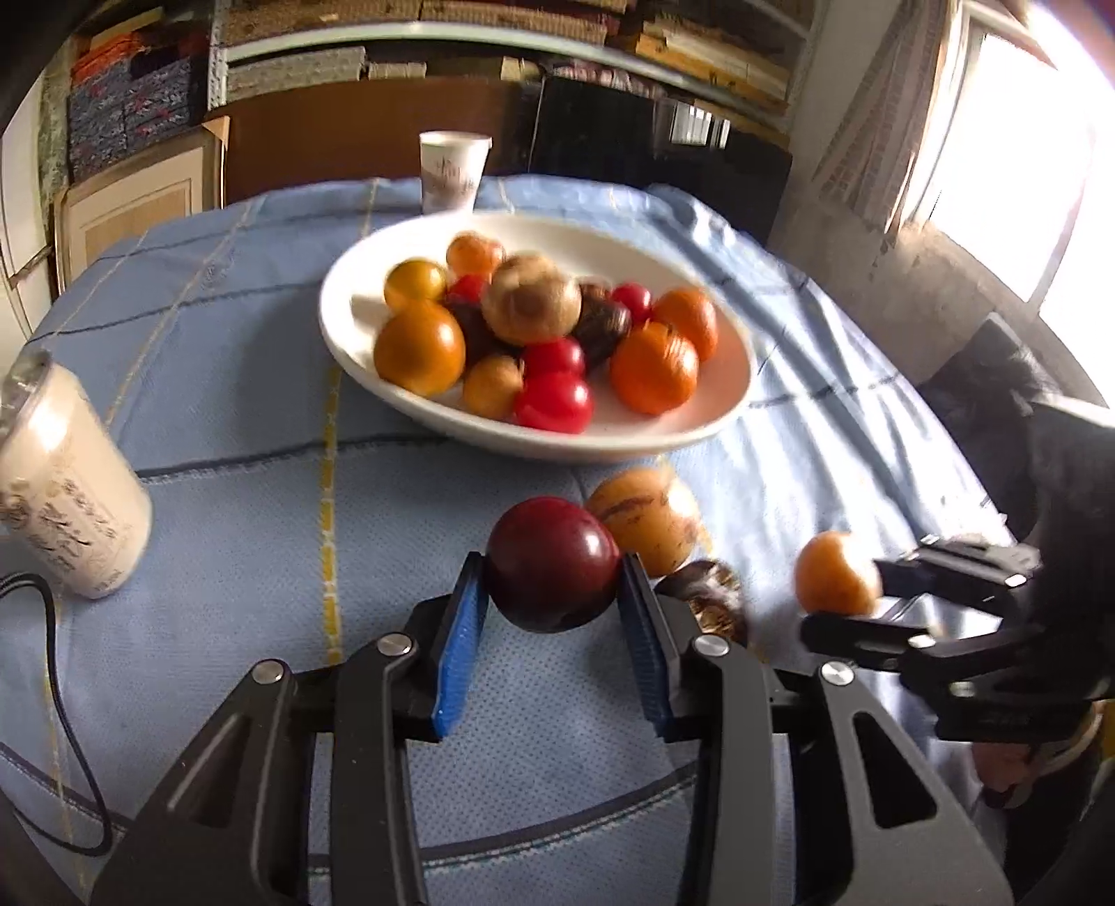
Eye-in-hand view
Quick one: is the dark red plum at (555, 562) under 0.7 in wide?
Answer:
Nope
How far is the orange-yellow ball at (834, 572) from where the picture was taken? Roughly is fine.
Answer:
5 in
